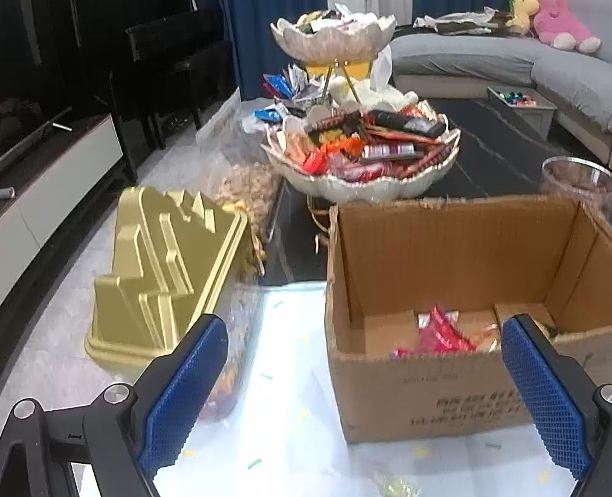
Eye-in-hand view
Measured from the camera, the closer of the surface at x=142, y=59 and the surface at x=541, y=402 is the surface at x=541, y=402.
Measured from the camera, the closer of the surface at x=102, y=384 and the surface at x=241, y=1 is the surface at x=102, y=384.
Measured from the camera, the closer of the surface at x=519, y=368 and the surface at x=64, y=362 is the surface at x=519, y=368.
By my estimate, the surface at x=443, y=9 is 200.8 cm from the camera.
As the crow flies, the surface at x=64, y=362 to the surface at x=541, y=402 is 116.3 cm.
The segment joining the surface at x=519, y=368 and the surface at x=142, y=59 has a length of 168.4 cm.
